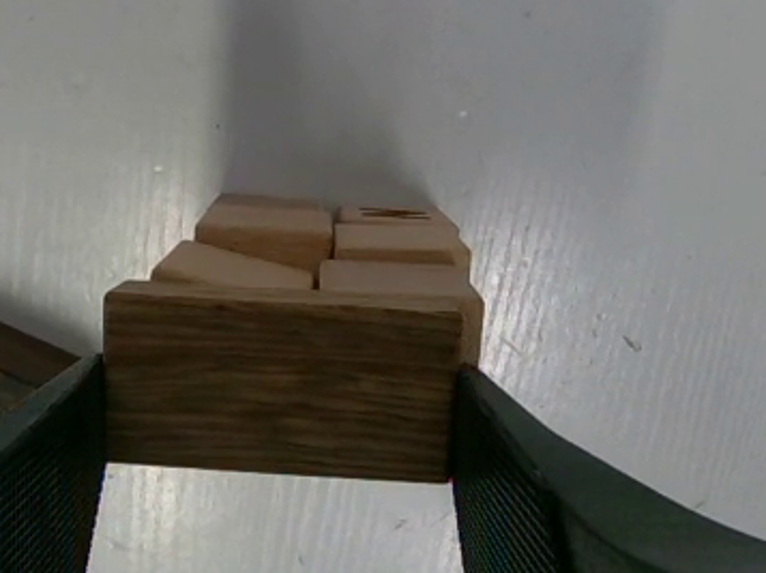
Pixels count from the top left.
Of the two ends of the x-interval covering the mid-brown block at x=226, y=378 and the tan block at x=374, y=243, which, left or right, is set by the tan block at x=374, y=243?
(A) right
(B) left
(A)
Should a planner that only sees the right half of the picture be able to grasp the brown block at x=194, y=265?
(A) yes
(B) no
(B)
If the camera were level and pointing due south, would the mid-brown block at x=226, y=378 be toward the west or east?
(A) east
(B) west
(A)
